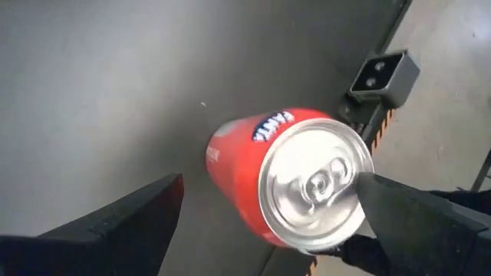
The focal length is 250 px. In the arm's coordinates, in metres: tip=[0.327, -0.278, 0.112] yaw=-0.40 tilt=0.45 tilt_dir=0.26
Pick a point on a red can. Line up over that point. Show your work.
Red can: pixel (296, 180)
Spot straight below the gripper: (270, 183)
Offset right in the image ≈ 0.005 m
Offset up in the image ≈ 0.003 m
Image right, in the arm's axes = (cos(yaw), sin(yaw)) = (cos(-0.40), sin(-0.40)) = (0.921, -0.389)
Image up, in the arm's axes = (-sin(yaw), cos(yaw)) = (0.389, 0.921)
Move = offset right * image right + offset up * image up = 0.005 * (0.921, -0.389) + 0.003 * (0.389, 0.921) = (0.006, 0.001) m
New position = tip + move = (0.327, -0.278) + (0.006, 0.001) = (0.333, -0.277) m
Distance to move = sqrt(0.006^2 + 0.001^2) = 0.006 m
Lined up before moving (within 0.02 m)? 0.006 < 0.02, so yes
